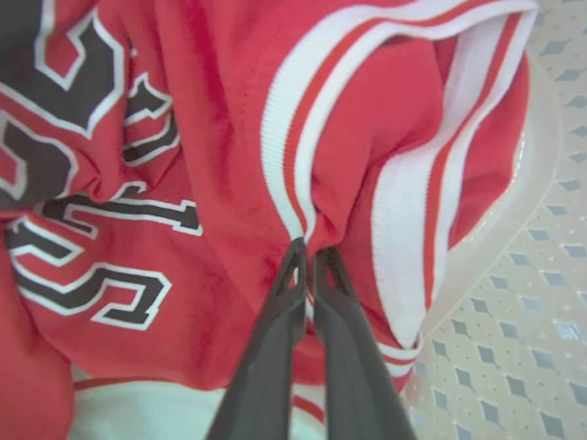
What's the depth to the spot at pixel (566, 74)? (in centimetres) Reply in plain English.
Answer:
The spot at pixel (566, 74) is at a depth of 15.0 centimetres.
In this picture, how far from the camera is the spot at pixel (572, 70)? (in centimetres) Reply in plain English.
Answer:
From where the picture was taken, the spot at pixel (572, 70) is about 14.9 centimetres away.
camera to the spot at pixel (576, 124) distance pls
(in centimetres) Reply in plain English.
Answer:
Seen from the camera, the spot at pixel (576, 124) lies at a depth of 15.6 centimetres.
